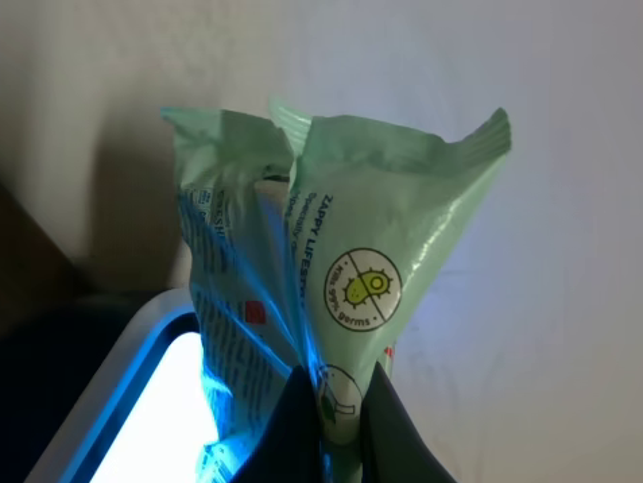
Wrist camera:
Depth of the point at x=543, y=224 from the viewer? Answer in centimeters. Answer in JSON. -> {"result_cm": 19}
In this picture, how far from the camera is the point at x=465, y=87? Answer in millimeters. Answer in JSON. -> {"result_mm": 156}
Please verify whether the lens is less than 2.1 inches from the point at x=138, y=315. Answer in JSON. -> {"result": false}
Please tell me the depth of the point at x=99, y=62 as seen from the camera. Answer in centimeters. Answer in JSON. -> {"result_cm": 15}
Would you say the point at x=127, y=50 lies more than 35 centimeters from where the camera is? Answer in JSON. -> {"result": false}
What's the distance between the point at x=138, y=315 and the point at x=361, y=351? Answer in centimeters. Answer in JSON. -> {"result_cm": 8}
